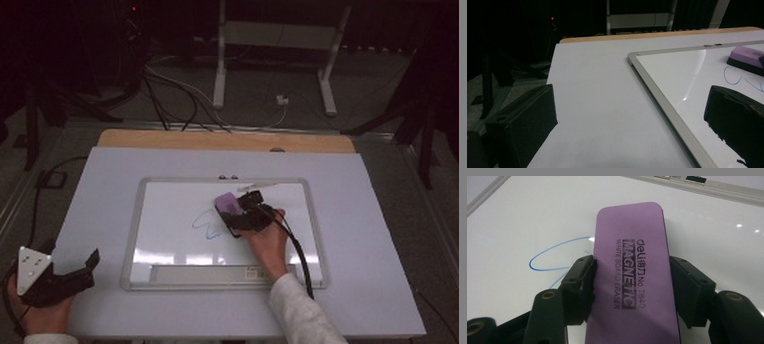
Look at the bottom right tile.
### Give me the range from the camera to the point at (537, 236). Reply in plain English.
It's roughly 15.9 cm from the lens.

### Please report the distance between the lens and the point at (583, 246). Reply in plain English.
Maybe 14.3 cm.

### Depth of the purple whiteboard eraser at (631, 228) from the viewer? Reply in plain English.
About 9.5 cm from the camera.

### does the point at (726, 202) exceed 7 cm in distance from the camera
Yes

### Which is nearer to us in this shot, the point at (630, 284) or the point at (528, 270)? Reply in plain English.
The point at (630, 284), it seems.

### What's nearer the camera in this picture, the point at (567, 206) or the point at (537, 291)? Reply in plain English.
Should be the point at (537, 291).

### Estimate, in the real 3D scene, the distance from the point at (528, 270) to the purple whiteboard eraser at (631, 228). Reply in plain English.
Looks like 10.8 cm.

